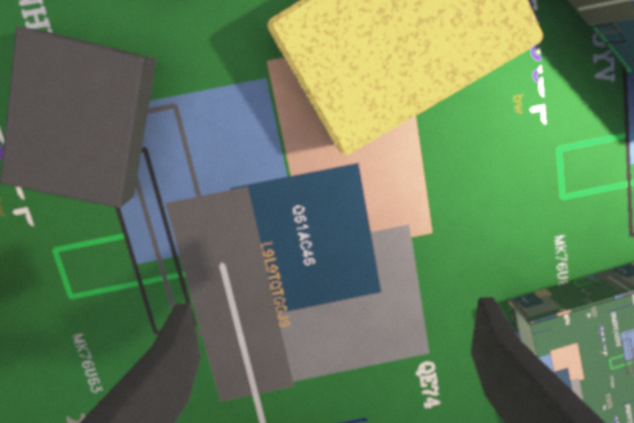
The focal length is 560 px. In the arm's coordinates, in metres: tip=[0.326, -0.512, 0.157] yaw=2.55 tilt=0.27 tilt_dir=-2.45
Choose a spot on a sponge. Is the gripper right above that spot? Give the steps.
Sponge: at (407, 28)
Spot straight below the gripper: (314, 219)
Gap right in the picture ≈ 0.035 m
Gap up in the picture ≈ 0.080 m
Picture right, in the arm's axes = (cos(yaw), sin(yaw)) = (cos(2.55), sin(2.55)) = (-0.830, 0.558)
Picture up, in the arm's axes = (-sin(yaw), cos(yaw)) = (-0.558, -0.830)
Move = gap right * picture right + gap up * picture up = 0.035 * (-0.830, 0.558) + 0.080 * (-0.558, -0.830) = (-0.074, -0.047) m
Target = tip + move = (0.326, -0.512) + (-0.074, -0.047) = (0.252, -0.559) m
Length of the move = sqrt((-0.074)^2 + (-0.047)^2) = 0.088 m
Lined up (within 0.02 m)? 0.088 >= 0.02, so no
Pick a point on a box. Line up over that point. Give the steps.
Box: at (75, 117)
Spot straight below the gripper: (314, 219)
Gap right in the picture ≈ -0.091 m
Gap up in the picture ≈ 0.052 m
Picture right, in the arm's axes = (cos(yaw), sin(yaw)) = (cos(2.55), sin(2.55)) = (-0.830, 0.558)
Picture up, in the arm's axes = (-sin(yaw), cos(yaw)) = (-0.558, -0.830)
Move = gap right * picture right + gap up * picture up = -0.091 * (-0.830, 0.558) + 0.052 * (-0.558, -0.830) = (0.047, -0.094) m
Target = tip + move = (0.326, -0.512) + (0.047, -0.094) = (0.373, -0.606) m
Length of the move = sqrt(0.047^2 + (-0.094)^2) = 0.105 m
Already lined up (within 0.02 m)? 0.105 >= 0.02, so no
